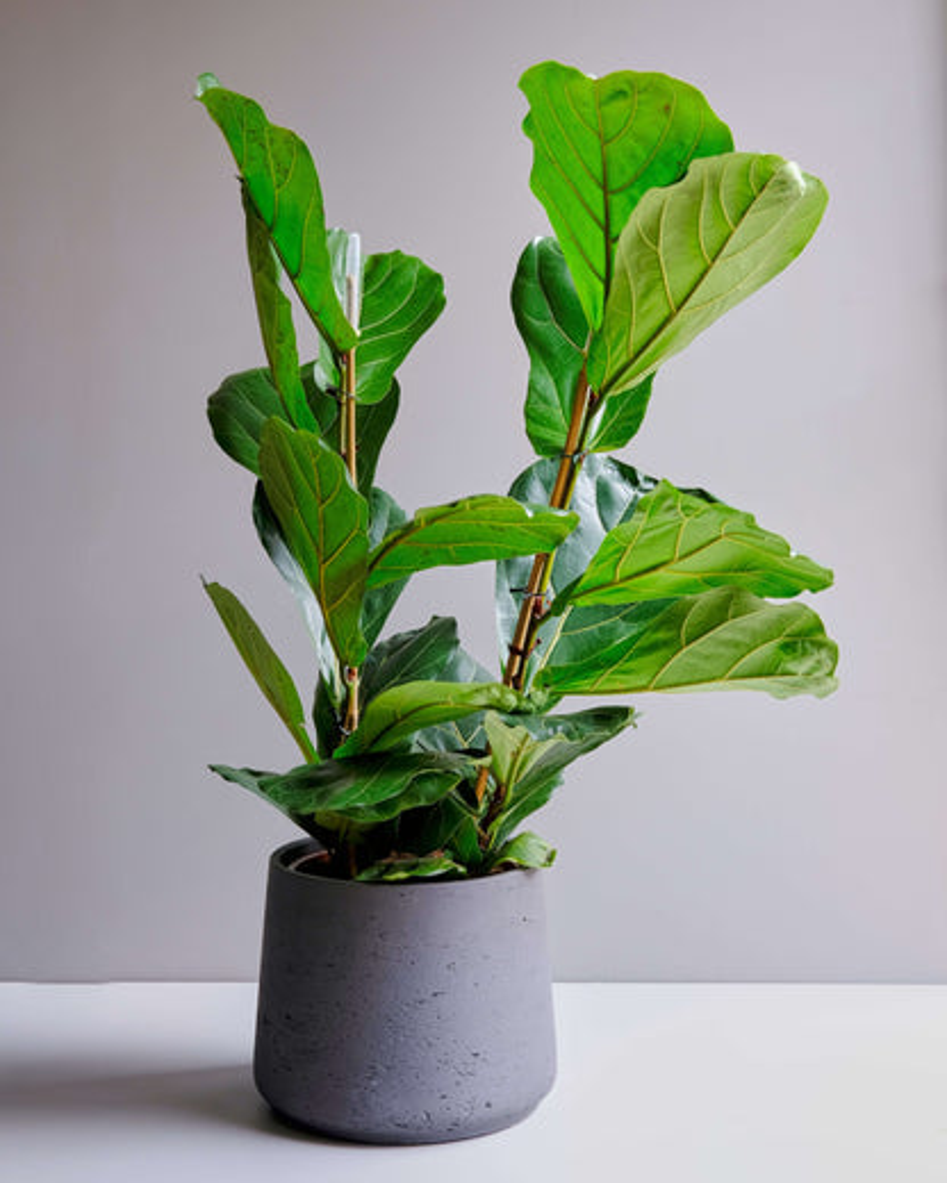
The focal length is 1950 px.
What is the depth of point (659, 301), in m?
1.509
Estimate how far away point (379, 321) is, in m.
1.705
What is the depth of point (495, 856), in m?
1.651
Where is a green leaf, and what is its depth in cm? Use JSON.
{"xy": [700, 649], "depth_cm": 157.2}
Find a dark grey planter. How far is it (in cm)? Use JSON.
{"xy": [404, 1004], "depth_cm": 155.3}
